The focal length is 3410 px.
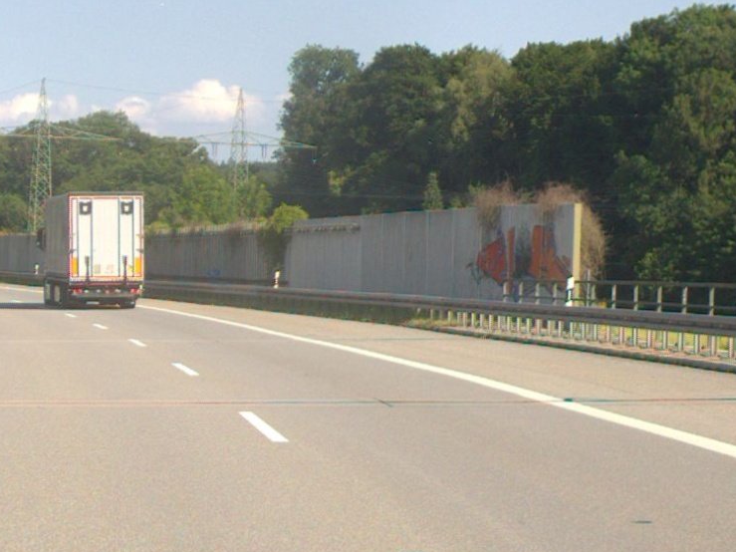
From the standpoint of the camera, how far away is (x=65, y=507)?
21468 millimetres

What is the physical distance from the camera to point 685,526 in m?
20.2

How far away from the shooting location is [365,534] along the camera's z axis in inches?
765

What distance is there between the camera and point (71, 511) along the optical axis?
2080cm

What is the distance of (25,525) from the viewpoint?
778 inches

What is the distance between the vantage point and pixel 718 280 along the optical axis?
199 ft

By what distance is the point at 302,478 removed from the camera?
24.5 metres

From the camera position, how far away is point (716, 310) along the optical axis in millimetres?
53587

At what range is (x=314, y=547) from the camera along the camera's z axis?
728 inches
